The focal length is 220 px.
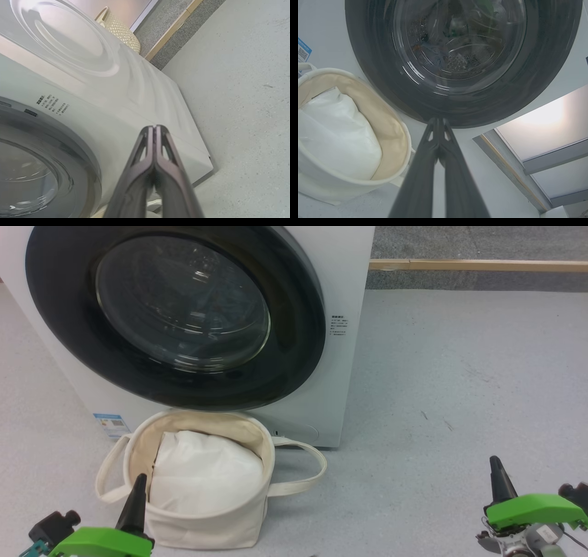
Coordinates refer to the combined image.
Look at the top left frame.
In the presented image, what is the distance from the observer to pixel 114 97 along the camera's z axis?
0.482 metres

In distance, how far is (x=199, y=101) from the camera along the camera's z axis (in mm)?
820

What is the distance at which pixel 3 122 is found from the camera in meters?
0.364

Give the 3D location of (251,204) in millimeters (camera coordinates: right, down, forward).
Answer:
(252, 225, 510)

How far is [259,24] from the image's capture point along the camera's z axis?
759mm

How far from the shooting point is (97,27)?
2.248 feet

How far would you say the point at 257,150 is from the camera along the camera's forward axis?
0.561 meters

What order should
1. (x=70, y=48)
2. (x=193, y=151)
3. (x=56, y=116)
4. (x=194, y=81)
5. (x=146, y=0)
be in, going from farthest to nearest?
(x=146, y=0) > (x=194, y=81) > (x=193, y=151) > (x=70, y=48) > (x=56, y=116)

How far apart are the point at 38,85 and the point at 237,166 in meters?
0.516

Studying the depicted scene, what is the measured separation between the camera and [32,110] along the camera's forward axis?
0.407 metres

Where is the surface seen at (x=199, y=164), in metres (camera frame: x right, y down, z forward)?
(0.144, 0.147, 0.581)

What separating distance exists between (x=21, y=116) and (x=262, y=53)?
69.9 cm

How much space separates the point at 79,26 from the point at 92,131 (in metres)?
0.308

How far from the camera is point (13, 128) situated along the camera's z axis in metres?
0.373

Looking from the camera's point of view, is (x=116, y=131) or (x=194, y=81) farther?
(x=194, y=81)

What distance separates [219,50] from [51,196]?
0.770 meters

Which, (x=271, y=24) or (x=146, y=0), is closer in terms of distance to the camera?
(x=271, y=24)

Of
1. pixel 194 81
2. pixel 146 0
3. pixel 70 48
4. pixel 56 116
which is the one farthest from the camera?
pixel 146 0

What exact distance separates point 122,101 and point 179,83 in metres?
0.528

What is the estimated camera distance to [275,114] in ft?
1.857

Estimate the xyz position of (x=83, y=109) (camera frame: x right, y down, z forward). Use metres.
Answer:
(-0.115, 0.001, 0.416)

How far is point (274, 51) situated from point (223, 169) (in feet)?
1.316
